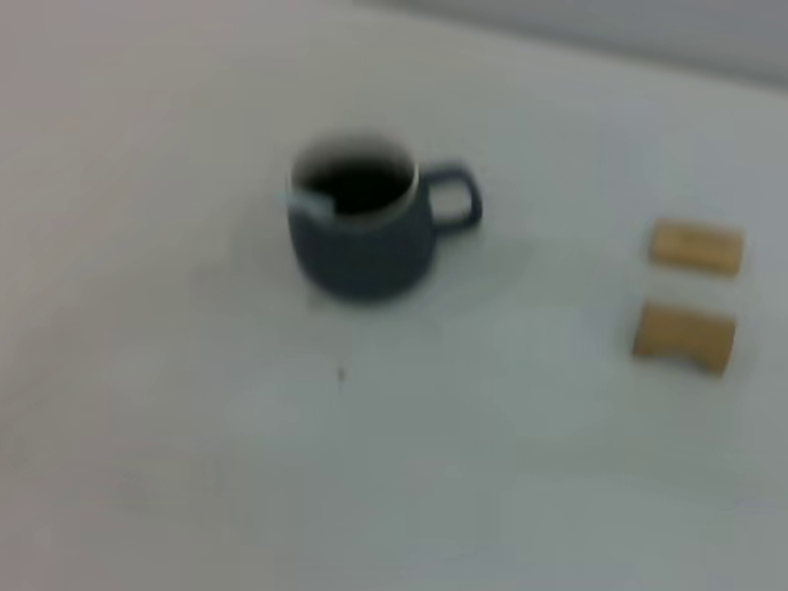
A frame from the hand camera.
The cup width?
10 centimetres
